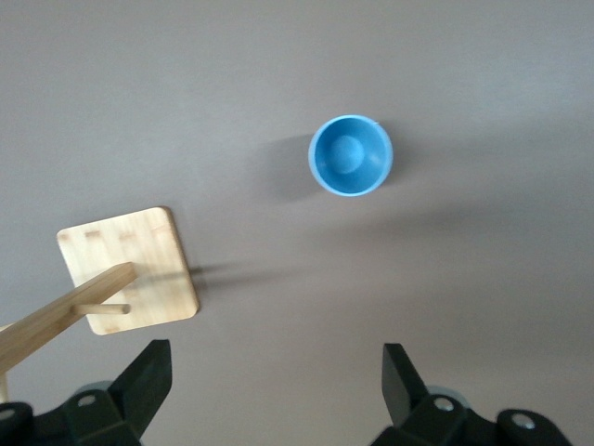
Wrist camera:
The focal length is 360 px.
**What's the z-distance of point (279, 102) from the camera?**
~44.7 centimetres

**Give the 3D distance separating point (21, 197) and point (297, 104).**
~39.7 centimetres

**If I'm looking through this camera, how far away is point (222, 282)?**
~50.1 centimetres

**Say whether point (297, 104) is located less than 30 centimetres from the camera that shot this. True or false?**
False

